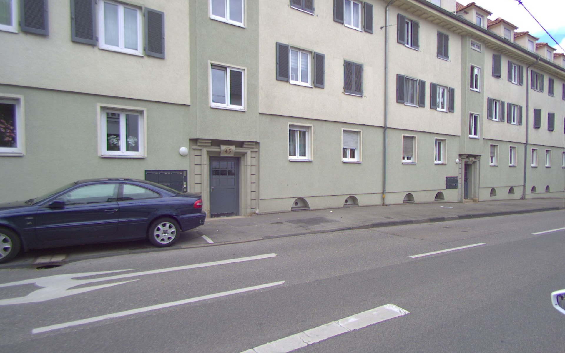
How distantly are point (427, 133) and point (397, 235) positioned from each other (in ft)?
35.9

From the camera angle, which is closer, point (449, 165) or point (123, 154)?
point (123, 154)

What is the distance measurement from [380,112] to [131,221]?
12.2 m

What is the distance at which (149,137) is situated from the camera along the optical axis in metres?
8.99

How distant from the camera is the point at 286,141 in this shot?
11605 mm

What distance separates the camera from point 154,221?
6.17m

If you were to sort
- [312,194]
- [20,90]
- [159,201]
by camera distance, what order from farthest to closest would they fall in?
[312,194]
[20,90]
[159,201]

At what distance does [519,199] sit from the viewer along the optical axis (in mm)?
19107

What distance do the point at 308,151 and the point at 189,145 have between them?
4913 mm

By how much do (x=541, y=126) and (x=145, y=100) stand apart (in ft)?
100.0

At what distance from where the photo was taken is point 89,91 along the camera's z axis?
816 cm

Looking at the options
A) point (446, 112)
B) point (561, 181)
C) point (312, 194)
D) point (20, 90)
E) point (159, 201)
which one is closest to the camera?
point (159, 201)

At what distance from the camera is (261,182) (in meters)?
11.1

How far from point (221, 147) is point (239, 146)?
65cm

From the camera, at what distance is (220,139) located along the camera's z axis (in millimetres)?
10257

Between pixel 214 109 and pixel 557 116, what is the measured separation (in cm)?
3189

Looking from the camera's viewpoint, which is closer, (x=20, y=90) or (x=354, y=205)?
(x=20, y=90)

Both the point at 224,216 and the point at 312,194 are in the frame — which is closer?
the point at 224,216

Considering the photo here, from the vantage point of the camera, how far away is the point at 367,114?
544 inches

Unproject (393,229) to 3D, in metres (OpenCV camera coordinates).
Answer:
(3.23, 1.44, 8.61)

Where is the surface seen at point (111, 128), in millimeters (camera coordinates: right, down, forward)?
(-6447, -1784, 10807)

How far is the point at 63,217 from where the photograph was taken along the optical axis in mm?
5349

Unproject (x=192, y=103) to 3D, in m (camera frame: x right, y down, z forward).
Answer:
(-2.98, -2.36, 9.42)
